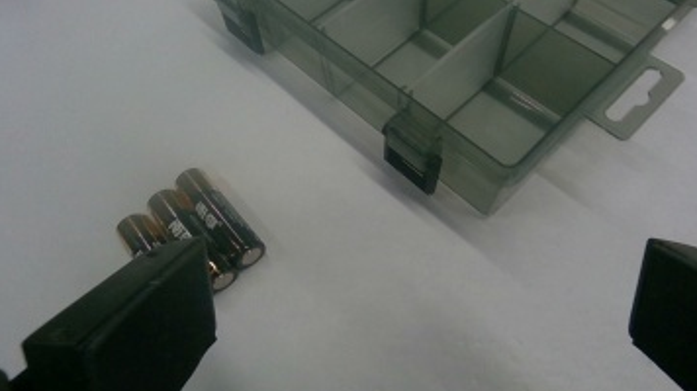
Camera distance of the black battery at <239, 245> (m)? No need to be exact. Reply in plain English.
From where the picture was taken, the black battery at <239, 245> is about 0.17 metres away.

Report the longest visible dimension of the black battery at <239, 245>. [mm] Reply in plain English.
A ruler laid along the black battery at <239, 245> would read about 50 millimetres.

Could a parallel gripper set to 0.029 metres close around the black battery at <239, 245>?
Yep

